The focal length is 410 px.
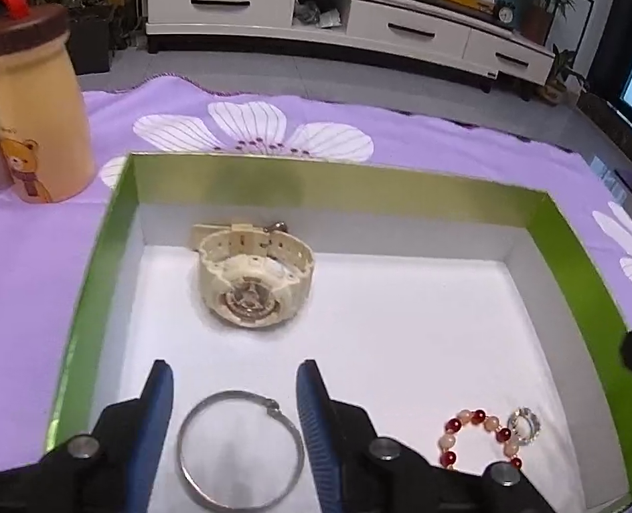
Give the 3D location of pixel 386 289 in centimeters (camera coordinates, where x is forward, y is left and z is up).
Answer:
(26.4, -4.6, -2.1)

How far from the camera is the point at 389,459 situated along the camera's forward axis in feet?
0.246

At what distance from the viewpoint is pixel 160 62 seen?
4.796 ft

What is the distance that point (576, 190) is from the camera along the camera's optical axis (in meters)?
0.447

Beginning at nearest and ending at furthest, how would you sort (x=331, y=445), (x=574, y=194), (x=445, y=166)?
(x=331, y=445), (x=445, y=166), (x=574, y=194)

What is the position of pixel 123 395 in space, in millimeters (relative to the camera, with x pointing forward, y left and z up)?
(179, 93, -70)

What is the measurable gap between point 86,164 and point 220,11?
1.498 metres

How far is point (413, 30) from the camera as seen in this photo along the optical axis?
1.629 m

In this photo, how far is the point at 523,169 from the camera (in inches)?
17.31

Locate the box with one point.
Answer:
(588, 269)

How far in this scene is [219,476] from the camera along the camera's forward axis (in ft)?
0.542

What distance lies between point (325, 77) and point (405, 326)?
1.535 metres

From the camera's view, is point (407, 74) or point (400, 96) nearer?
point (400, 96)

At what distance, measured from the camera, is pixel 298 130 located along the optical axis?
384 mm

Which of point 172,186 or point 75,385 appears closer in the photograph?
point 75,385

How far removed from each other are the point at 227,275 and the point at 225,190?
0.053 m

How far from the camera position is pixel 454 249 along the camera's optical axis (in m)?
0.288

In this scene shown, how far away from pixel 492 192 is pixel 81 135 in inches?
11.32
